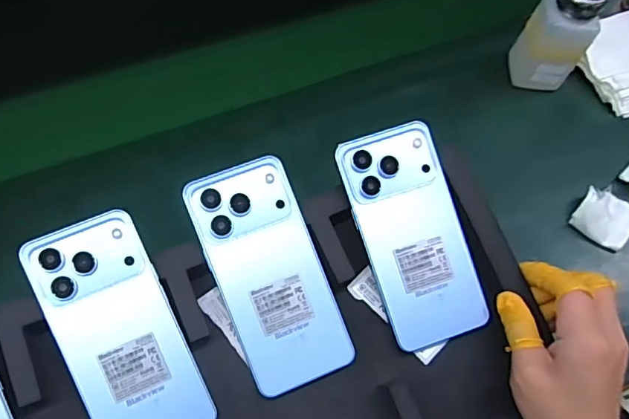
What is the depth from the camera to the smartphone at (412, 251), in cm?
37.7
